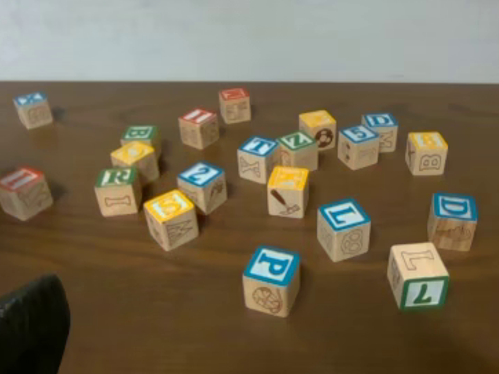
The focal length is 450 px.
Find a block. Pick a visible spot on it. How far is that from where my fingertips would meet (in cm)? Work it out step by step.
Where the fingertips would meet: pixel (288, 317), depth ≈ 9.5 cm
Block: pixel (270, 279), depth ≈ 28.0 cm
Ahead = object depth − fingertip depth = 28.0 − 9.5 = 18.5 cm
Right of the fingertips ≈ -1.1 cm
Down from the fingertips ≈ 4.4 cm
Distance = √(ahead² + right² + down²) = √(18.5² + (-1.1)² + 4.4²) = 19.0 cm
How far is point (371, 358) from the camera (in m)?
0.268
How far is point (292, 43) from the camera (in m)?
0.601
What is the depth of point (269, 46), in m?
0.604
